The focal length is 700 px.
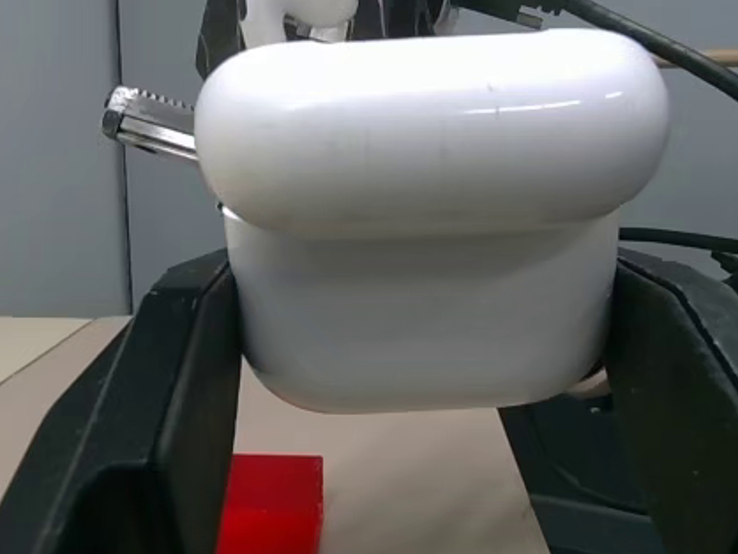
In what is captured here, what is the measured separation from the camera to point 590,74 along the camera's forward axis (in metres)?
0.070

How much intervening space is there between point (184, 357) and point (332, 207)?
0.022m

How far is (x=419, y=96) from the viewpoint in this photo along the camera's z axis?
0.070m

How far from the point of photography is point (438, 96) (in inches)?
2.76

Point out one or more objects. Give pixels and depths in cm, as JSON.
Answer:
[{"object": "case", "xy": [433, 205], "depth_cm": 7.4}]

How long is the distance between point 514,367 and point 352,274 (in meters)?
0.024

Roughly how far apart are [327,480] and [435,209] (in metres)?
0.344

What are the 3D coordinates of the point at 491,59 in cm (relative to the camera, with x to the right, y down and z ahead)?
(1.3, -2.3, 7.2)

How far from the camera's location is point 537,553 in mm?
329

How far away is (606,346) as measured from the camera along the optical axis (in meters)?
0.092

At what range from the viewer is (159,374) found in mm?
68

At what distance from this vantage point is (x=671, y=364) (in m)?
0.076

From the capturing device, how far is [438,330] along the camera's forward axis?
0.290 ft

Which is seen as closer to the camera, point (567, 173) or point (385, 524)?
point (567, 173)

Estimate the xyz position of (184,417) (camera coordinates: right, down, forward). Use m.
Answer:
(-0.017, 0.013, 0.066)

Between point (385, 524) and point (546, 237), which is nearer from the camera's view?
point (546, 237)

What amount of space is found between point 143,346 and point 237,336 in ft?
0.076
